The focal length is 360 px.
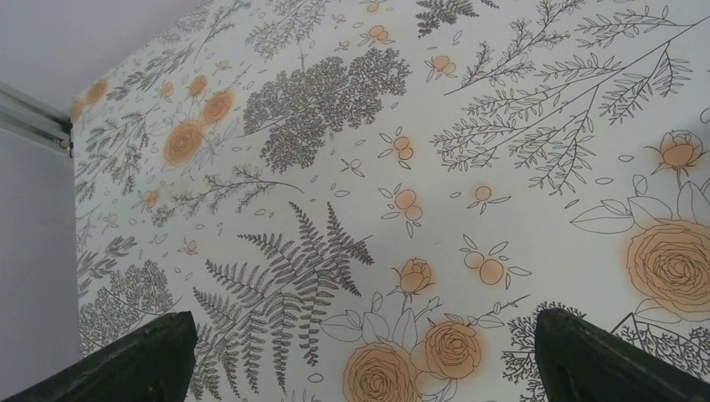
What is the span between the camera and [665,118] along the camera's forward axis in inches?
6.95

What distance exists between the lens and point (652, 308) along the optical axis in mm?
154

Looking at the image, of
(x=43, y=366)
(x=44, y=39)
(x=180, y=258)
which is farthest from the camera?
(x=44, y=39)

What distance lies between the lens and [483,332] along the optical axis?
0.570 ft

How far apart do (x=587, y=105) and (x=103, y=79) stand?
0.434m

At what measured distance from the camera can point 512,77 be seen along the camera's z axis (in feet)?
0.697

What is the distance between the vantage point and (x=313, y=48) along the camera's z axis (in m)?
0.279

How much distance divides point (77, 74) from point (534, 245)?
462mm

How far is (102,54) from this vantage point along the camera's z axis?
37.2 centimetres

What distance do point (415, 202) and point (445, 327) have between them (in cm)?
6.9

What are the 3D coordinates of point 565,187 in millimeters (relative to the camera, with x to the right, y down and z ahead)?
(106, -7, 183)

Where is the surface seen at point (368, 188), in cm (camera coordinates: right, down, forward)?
(0.8, -0.7, 22.2)

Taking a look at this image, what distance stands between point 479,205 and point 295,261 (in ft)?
0.371

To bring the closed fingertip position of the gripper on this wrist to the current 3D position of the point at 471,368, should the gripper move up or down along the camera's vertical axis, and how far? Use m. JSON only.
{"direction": "down", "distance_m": 0.045}

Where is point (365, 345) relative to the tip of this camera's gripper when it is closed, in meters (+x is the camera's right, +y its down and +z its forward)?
(0.003, 0.042, 0.096)

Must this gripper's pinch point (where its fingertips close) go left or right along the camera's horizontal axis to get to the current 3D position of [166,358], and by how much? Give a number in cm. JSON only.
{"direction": "left", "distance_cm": 4.5}

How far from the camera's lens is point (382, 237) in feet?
0.683

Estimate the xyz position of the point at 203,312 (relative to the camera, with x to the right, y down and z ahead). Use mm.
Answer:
(-100, 73, 234)

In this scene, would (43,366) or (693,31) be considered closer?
(693,31)

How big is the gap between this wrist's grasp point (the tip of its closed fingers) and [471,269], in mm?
107

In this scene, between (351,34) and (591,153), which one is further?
(351,34)

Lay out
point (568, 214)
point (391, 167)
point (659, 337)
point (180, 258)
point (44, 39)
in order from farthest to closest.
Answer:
point (44, 39) > point (180, 258) > point (391, 167) > point (568, 214) > point (659, 337)

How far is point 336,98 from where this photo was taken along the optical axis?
0.835 feet

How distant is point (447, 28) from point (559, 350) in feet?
0.712

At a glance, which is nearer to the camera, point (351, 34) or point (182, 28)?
point (351, 34)

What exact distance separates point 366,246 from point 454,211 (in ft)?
0.175

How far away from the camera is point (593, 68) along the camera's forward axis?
19.7 cm
